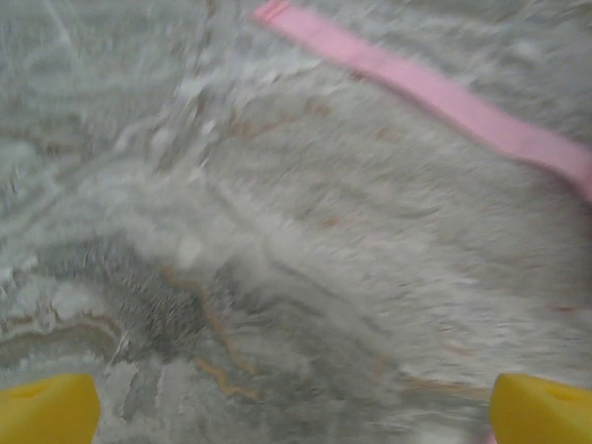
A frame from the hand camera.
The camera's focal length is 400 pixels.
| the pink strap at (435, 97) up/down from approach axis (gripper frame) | up: 5 cm |
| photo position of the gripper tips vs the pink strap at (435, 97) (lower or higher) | lower |
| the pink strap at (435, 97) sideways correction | right: 8 cm |
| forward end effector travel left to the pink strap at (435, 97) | 17 cm |
